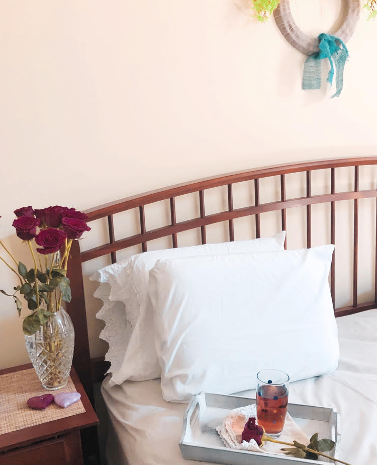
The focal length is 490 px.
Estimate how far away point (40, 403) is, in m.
1.284
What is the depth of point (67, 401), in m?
1.296
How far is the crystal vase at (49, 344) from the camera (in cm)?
132.8
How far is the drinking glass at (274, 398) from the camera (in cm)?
111.5
